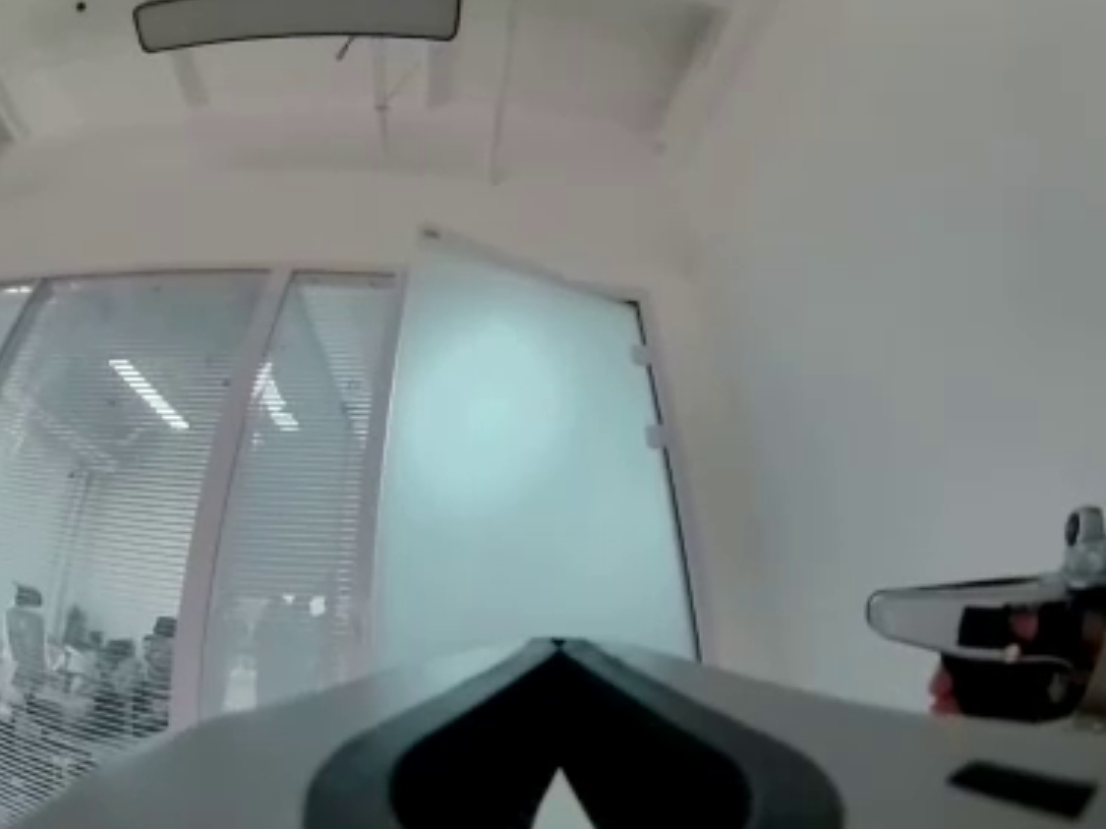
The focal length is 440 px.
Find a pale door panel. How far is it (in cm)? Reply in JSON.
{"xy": [511, 461], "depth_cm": 133.7}
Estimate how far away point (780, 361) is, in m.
1.352
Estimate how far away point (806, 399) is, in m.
1.228
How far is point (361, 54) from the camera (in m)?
1.799
